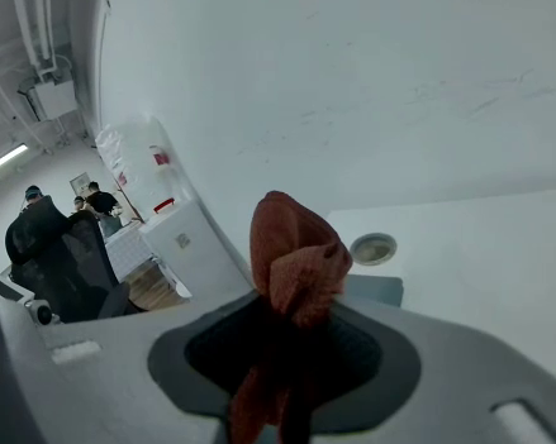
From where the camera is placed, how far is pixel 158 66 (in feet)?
1.689

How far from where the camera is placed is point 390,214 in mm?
302

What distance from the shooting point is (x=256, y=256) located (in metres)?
0.109

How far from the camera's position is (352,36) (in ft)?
0.673

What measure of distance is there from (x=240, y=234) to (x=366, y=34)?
0.788 m

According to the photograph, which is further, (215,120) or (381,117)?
(215,120)

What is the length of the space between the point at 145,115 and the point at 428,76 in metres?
1.100

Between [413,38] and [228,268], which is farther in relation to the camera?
[228,268]

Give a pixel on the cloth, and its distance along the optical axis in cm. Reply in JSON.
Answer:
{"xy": [293, 270], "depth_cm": 9.3}

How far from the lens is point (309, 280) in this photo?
92 mm

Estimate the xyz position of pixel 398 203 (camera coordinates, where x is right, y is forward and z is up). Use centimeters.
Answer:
(23.1, 33.0, 3.2)

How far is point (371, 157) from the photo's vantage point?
1.039 ft

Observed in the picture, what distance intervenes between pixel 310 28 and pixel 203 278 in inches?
40.37

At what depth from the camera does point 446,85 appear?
17.5 cm

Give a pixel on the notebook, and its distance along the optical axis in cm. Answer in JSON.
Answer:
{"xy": [380, 291], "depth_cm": 19.2}

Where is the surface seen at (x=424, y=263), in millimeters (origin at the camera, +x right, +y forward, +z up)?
(175, 196, -55)

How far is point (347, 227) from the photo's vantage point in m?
0.329

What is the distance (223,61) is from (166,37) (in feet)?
1.046

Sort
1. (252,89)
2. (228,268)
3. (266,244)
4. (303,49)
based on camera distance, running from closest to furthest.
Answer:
(266,244) < (303,49) < (252,89) < (228,268)
